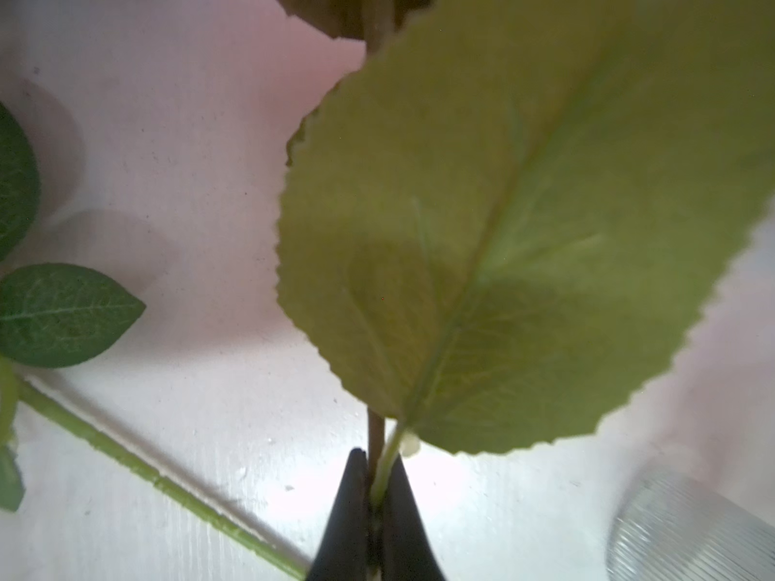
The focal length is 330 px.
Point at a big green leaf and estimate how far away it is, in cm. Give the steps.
Position in the image: (66, 311)
Edge pixels: (62, 366), (74, 265)
Apparent size = √((74 − 62)² + (366 − 265)²) = 102 px
Actual size ≈ 3.0 cm
Distance = focal length × actual size / apparent size = 330 × 3.0 / 102 = 9.7 cm
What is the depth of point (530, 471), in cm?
18.0
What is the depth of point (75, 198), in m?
0.12
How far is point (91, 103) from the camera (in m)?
0.12
